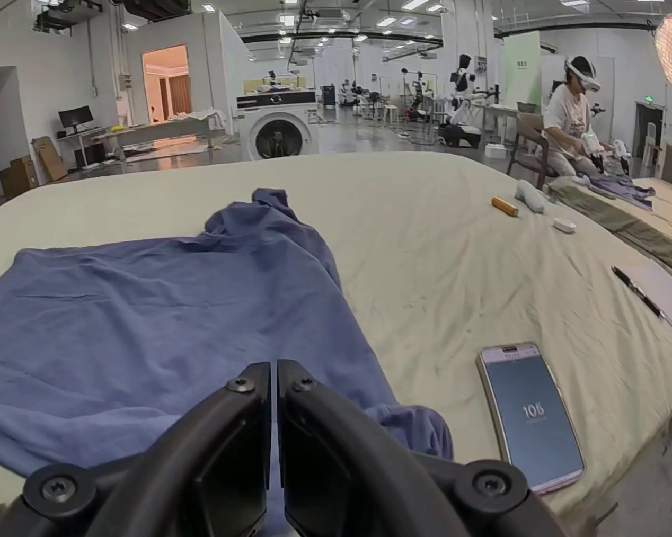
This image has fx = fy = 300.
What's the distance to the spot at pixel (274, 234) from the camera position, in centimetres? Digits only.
42.9
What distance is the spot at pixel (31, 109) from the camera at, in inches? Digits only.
110.9
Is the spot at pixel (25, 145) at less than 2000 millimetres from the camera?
no
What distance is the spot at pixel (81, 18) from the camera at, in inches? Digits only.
120.6
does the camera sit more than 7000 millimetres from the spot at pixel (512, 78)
no
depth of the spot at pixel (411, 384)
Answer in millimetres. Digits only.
261
